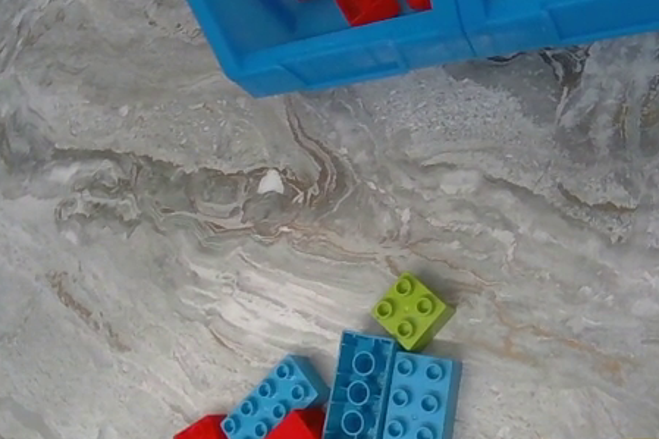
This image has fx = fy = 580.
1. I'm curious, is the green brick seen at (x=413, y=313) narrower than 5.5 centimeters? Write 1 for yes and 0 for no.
1
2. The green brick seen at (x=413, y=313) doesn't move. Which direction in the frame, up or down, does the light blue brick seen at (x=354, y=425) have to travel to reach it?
up
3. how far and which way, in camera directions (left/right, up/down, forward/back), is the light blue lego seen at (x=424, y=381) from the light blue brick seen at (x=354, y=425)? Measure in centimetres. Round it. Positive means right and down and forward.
[+4, -3, -1]
